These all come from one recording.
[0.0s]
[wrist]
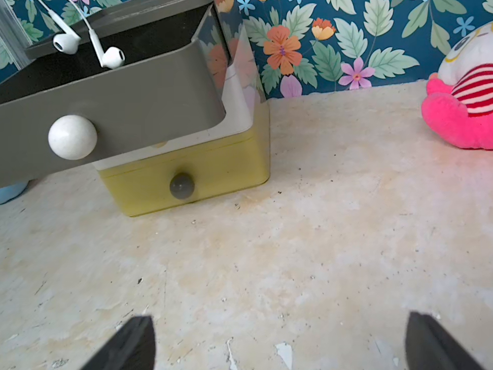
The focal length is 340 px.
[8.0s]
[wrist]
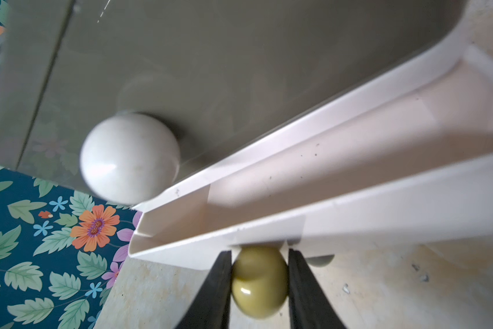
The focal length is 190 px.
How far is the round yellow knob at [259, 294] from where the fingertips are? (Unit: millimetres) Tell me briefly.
Approximately 17 mm.
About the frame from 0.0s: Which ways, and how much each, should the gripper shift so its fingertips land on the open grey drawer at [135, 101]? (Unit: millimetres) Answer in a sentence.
Head 96 mm to the left, 4 mm up and 162 mm forward.
